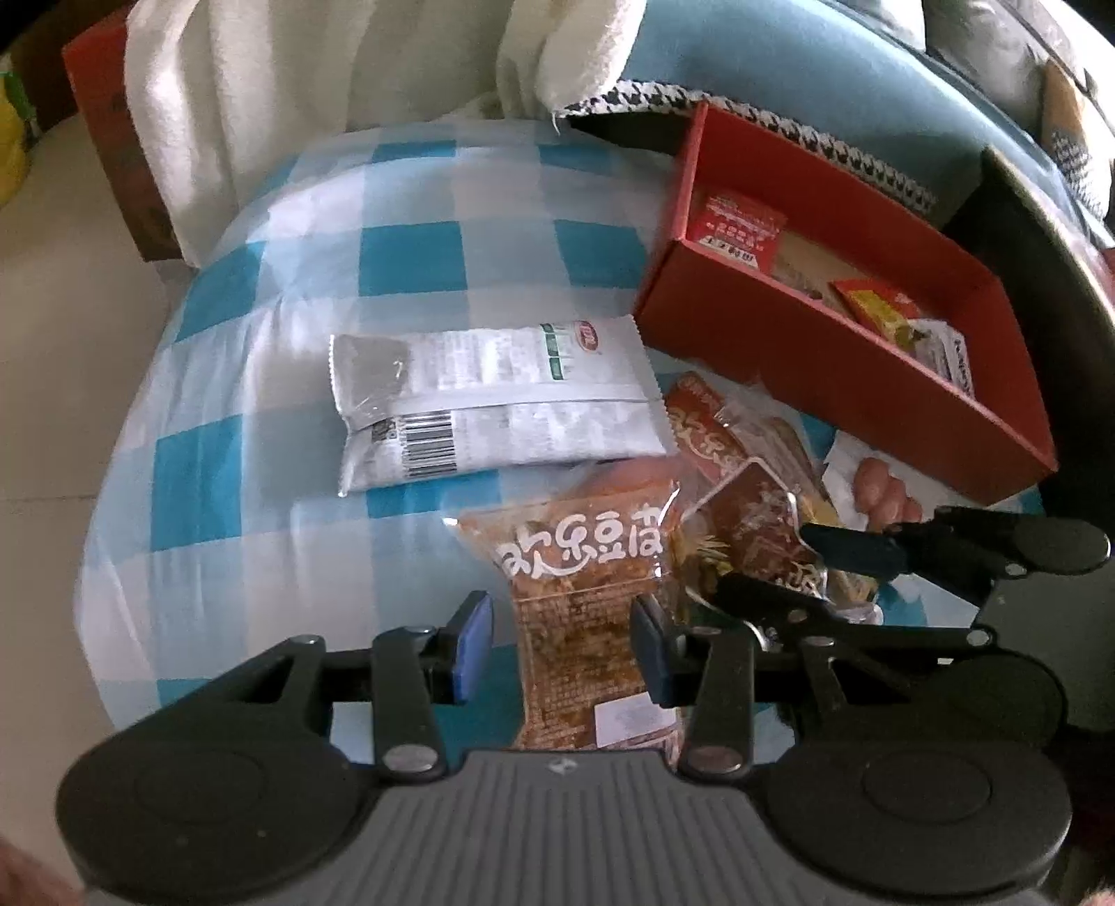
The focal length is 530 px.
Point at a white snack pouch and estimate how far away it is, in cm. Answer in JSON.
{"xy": [454, 401], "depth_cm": 20.1}
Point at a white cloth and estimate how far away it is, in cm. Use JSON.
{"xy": [245, 93], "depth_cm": 23.2}
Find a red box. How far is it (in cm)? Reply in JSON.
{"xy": [710, 309], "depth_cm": 22.9}
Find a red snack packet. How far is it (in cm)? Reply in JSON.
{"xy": [733, 224], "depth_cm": 31.0}
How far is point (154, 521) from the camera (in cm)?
18.4
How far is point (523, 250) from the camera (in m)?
0.270
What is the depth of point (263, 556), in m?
0.187
